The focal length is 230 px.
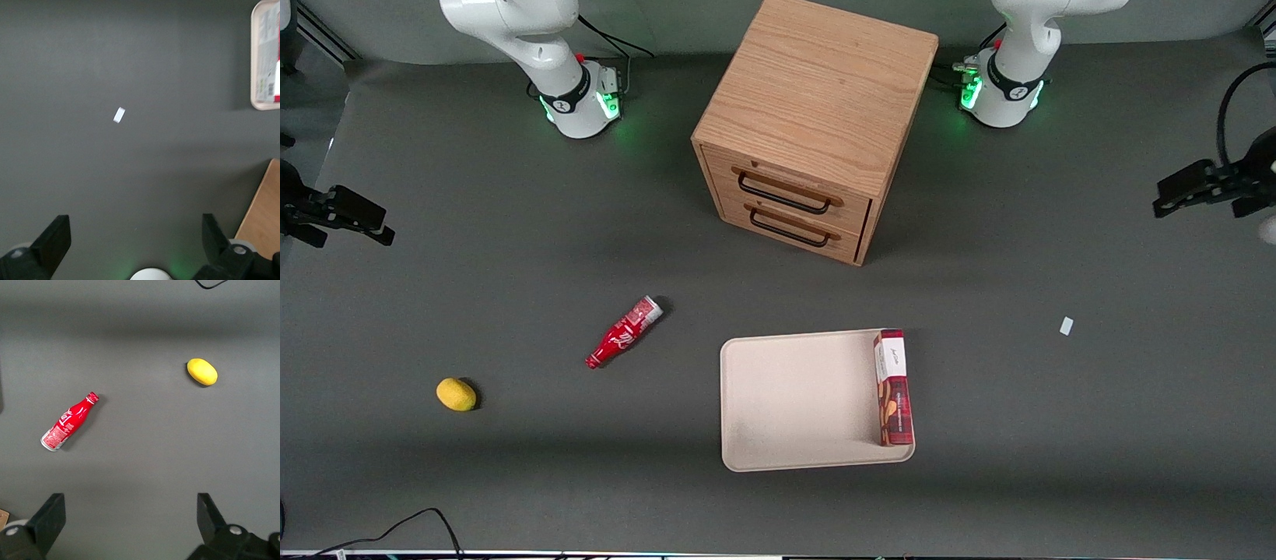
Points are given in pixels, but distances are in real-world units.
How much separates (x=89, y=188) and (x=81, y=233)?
0.518 feet

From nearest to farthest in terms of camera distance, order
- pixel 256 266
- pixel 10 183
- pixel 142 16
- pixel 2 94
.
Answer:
pixel 256 266
pixel 142 16
pixel 2 94
pixel 10 183

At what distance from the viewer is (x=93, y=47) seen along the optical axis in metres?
0.584

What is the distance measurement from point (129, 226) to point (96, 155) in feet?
0.801

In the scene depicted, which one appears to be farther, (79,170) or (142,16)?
(79,170)

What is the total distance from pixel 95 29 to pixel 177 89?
0.256 m

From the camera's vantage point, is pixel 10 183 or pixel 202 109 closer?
pixel 202 109

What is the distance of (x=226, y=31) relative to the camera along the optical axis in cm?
56.0

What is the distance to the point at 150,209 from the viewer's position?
0.683m

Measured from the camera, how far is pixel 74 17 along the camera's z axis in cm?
57.0

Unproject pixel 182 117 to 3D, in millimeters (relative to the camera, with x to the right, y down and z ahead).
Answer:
(118, -61, 615)

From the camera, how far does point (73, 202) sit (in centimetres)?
68.8

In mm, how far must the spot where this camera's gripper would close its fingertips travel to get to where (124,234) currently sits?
596

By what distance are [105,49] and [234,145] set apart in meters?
0.435

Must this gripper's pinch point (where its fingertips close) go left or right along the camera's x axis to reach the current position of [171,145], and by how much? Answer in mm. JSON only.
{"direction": "right", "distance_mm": 92}

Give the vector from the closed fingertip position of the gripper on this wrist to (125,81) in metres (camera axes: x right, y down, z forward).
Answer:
(-0.033, -0.209, 0.437)

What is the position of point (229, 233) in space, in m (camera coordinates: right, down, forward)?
(0.282, 0.295, 0.692)

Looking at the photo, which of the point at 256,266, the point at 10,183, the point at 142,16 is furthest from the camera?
the point at 10,183

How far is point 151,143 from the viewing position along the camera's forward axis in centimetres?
63.5

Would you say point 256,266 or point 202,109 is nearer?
point 256,266

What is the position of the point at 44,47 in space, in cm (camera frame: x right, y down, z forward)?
(-24.3, -23.6, 58.9)

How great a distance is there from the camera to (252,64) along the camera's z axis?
1.880 feet

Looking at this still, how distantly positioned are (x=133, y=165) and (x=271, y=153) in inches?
15.60

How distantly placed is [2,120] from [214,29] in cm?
61.3

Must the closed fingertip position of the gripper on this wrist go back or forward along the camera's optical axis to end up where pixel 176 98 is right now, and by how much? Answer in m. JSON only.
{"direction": "forward", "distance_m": 0.441}

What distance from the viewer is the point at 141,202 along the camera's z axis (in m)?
0.679

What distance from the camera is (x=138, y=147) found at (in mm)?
640
